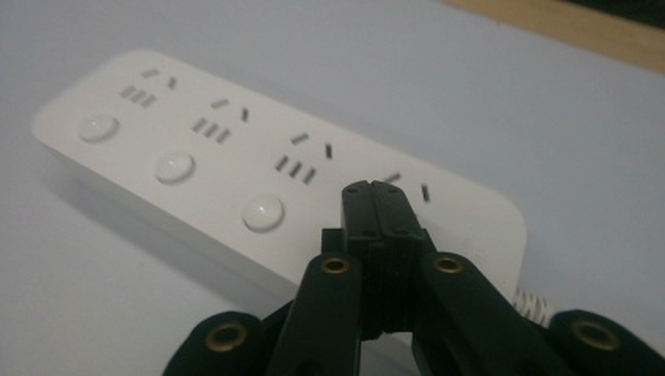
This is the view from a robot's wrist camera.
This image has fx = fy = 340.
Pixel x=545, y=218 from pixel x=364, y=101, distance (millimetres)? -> About 112 mm.
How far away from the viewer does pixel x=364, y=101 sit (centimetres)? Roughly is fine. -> About 20 cm.
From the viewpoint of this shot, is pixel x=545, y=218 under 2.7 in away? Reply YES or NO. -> NO.
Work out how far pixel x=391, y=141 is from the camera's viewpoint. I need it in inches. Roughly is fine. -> About 7 in.
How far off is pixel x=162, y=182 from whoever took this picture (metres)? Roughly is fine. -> About 0.13 m.
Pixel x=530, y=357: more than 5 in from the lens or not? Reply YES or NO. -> NO.
